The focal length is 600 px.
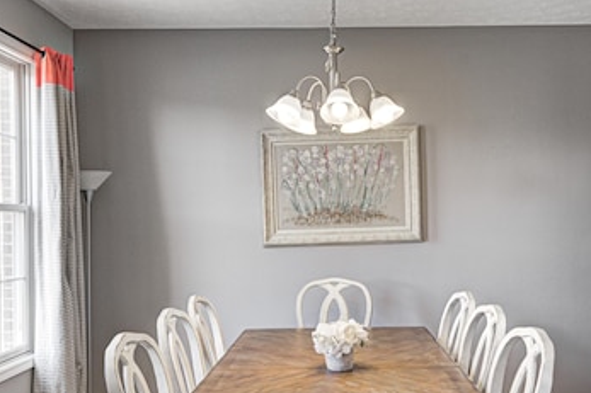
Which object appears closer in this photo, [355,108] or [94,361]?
[355,108]

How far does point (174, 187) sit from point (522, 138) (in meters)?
2.40

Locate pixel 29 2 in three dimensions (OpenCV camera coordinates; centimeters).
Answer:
(-155, -113, 375)

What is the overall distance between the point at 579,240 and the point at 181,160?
110 inches

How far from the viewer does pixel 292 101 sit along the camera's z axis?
2.36 metres

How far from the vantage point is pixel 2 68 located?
142 inches

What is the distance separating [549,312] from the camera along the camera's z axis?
13.1 feet

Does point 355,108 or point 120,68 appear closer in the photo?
point 355,108

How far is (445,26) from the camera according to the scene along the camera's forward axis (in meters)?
4.14

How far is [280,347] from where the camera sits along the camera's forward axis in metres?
2.84

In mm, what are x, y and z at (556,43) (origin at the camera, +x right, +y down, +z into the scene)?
(1800, -1054, 4081)

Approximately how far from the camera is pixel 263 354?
8.88ft

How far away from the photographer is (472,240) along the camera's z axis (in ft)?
13.3

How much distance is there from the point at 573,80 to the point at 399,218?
1538mm

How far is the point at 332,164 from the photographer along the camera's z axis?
411 centimetres

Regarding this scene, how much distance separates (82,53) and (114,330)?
190cm

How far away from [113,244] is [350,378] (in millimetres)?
2455

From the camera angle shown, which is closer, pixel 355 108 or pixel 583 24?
pixel 355 108

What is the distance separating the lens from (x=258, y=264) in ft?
13.6

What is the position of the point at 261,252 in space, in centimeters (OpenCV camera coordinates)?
(-22, 39, 414)

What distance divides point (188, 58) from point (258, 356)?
2.34 meters
